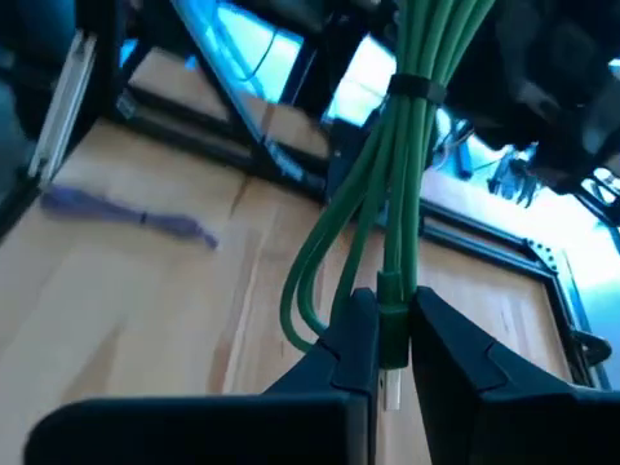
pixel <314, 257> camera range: 4.6 in
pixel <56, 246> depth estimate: 17.1 in
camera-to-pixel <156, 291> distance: 17.4 in
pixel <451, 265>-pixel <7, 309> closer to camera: pixel <7, 309>
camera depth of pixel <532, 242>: 28.2 in
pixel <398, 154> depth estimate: 3.7 in
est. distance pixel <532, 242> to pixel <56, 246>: 27.8 in
